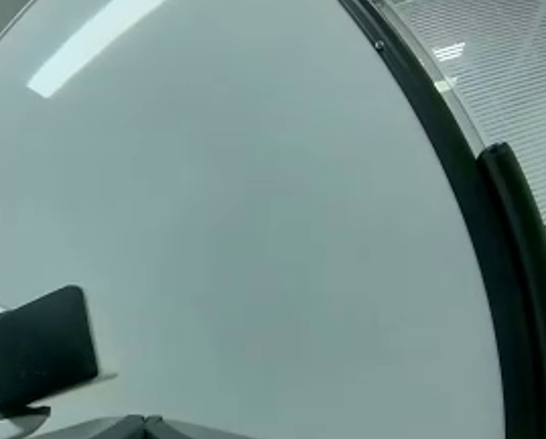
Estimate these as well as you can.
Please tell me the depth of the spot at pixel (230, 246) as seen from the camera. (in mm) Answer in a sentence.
The range from the camera to the spot at pixel (230, 246) is 190 mm.
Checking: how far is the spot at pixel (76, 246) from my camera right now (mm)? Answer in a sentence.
Relative to the camera, the spot at pixel (76, 246) sits at a depth of 219 mm.
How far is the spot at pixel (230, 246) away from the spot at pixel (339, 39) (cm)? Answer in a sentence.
From the spot at pixel (230, 246) to the spot at pixel (339, 39) it is 16.0 cm.
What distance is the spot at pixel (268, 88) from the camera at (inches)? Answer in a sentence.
Along the camera's viewing axis, the spot at pixel (268, 88) is 8.4 in out.
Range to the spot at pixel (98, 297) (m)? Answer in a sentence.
The z-distance from the camera to the spot at pixel (98, 297) is 0.201 m.
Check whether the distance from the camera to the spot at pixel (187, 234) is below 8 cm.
Nope
